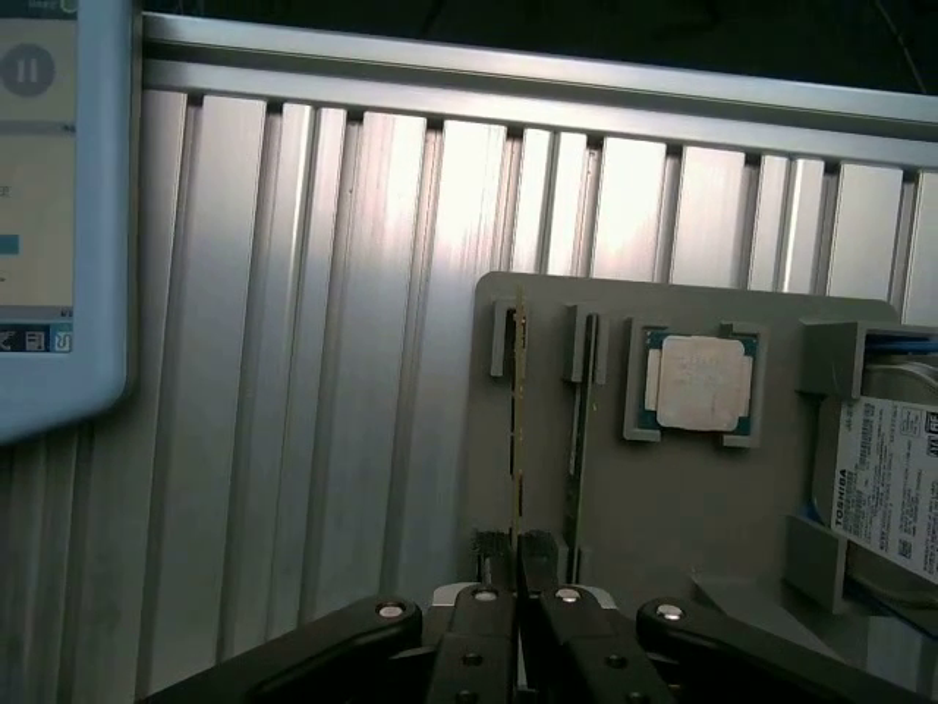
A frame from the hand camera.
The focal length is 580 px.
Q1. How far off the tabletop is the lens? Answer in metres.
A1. 0.286 m

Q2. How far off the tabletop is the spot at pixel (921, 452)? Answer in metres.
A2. 0.077 m

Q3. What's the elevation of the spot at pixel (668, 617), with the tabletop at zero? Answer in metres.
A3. 0.192 m

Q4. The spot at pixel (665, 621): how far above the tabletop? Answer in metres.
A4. 0.193 m

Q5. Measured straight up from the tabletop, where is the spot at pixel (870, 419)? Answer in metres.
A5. 0.049 m

